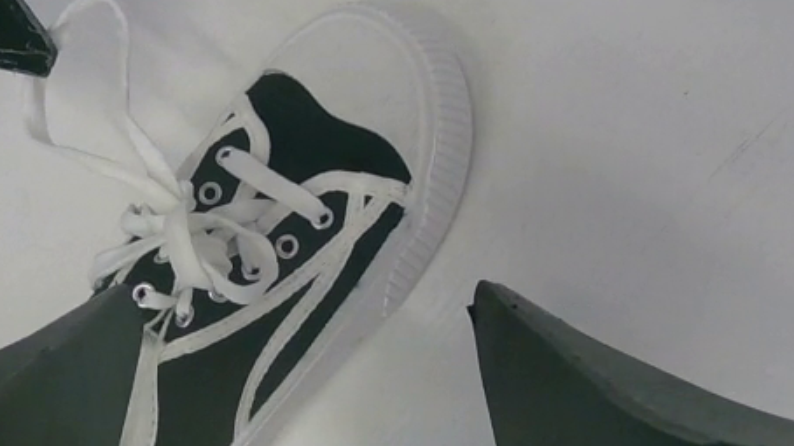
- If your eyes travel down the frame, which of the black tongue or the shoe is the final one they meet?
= the shoe
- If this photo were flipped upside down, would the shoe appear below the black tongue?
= no
